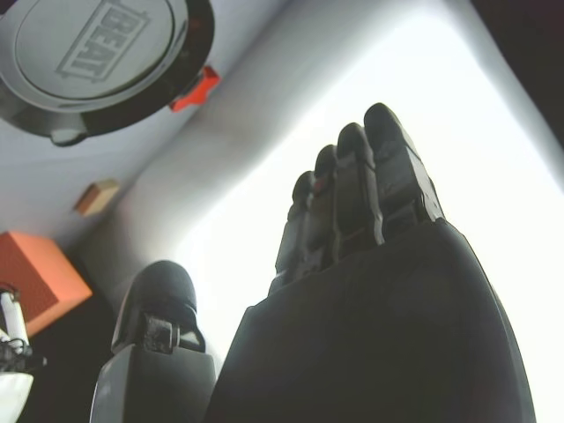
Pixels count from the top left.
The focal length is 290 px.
[request] Give the depth of pixel <83, 130> relative to the camera.
[reply] about 23.6 cm
[request] Could you estimate how far pixel <538, 289> is from the camera?
[reply] about 36.9 cm
[request] Which is more close to camera, pixel <217, 97> or pixel <295, 29>?
[reply] pixel <295, 29>
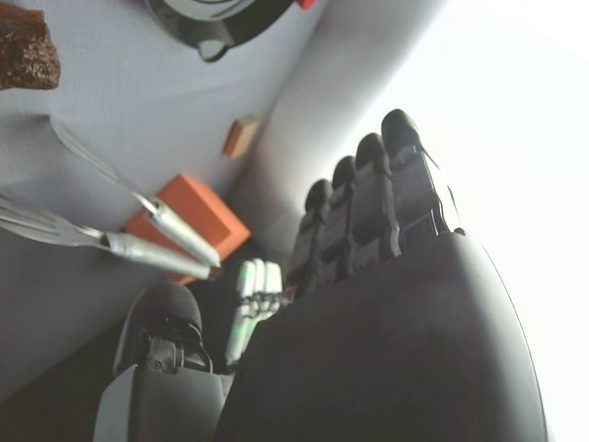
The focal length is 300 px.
[request] Give the depth of pixel <267, 71> relative to the camera.
[reply] about 34.4 cm
[request] Could you estimate how far pixel <430, 48> is from the camera?
[reply] about 31.7 cm
[request] Which is more close to camera, pixel <36, 273> or pixel <178, 63>?
[reply] pixel <178, 63>
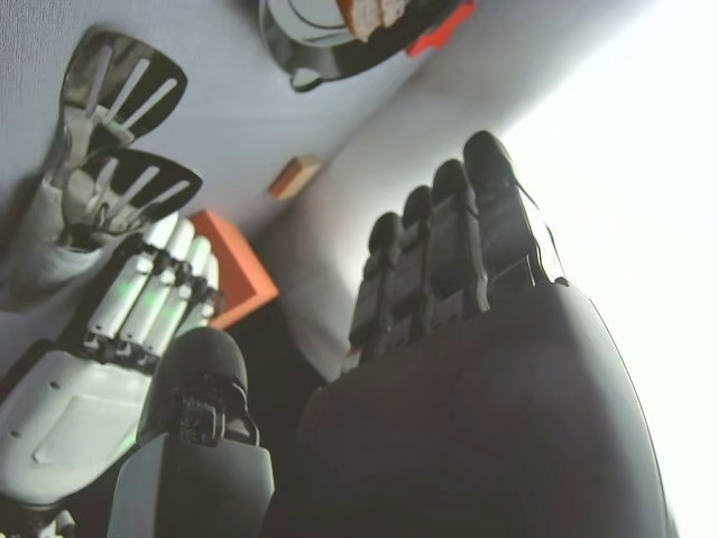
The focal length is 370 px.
[request] Give the depth of pixel <651, 311> relative to the camera.
[reply] about 38.3 cm
[request] Could you estimate how far pixel <652, 315> is from the camera?
[reply] about 38.5 cm
[request] Which is more close to camera, pixel <693, 92> or pixel <697, 275>?
[reply] pixel <693, 92>
